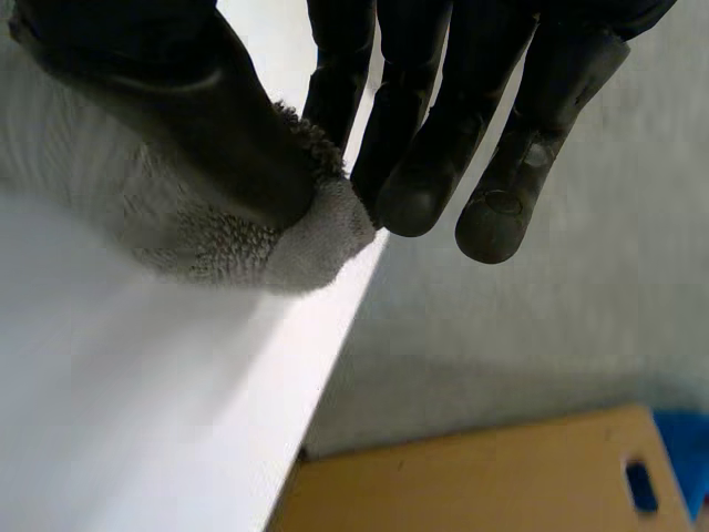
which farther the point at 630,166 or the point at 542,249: The point at 542,249.
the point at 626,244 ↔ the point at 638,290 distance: 7.5 cm.
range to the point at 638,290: 60.8 cm.
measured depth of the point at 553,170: 57.9 cm.
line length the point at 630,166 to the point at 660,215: 7.7 cm.
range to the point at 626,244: 58.7 cm.
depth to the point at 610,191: 56.6 cm.
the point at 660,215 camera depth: 55.7 cm.
